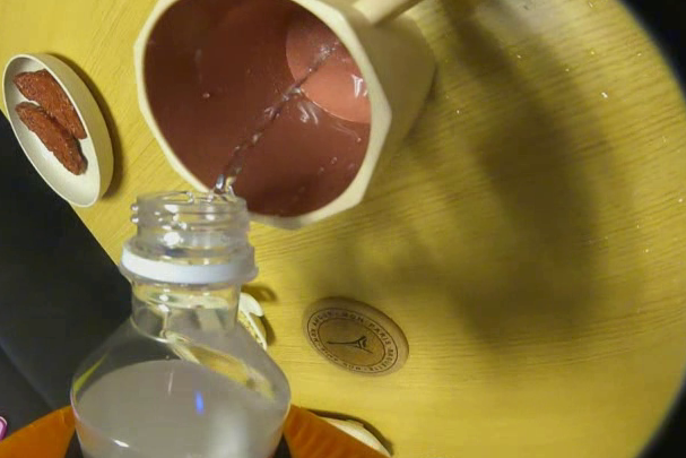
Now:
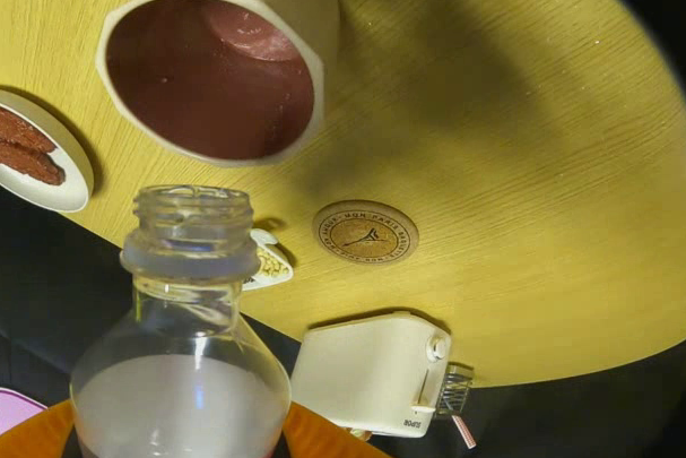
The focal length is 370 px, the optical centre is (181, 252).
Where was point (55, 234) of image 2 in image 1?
[58, 223]
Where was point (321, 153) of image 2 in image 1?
[344, 240]
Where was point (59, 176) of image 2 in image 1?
[80, 166]
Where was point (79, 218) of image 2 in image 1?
[84, 215]
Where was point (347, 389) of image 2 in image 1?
out of view
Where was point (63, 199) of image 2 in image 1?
[76, 190]
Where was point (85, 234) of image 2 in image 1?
[85, 233]
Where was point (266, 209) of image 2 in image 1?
[264, 277]
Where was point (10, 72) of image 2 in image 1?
[76, 47]
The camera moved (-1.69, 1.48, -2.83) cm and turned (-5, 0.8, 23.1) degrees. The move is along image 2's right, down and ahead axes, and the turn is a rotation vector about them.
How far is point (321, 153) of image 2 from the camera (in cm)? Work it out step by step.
Match in image 1: (344, 240)
Lens distortion: too large to triangulate
Depth by eye ≈ 25.5 cm
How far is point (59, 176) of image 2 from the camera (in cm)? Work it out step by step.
Match in image 1: (80, 166)
Lens distortion: too large to triangulate
Depth by eye ≈ 42.4 cm
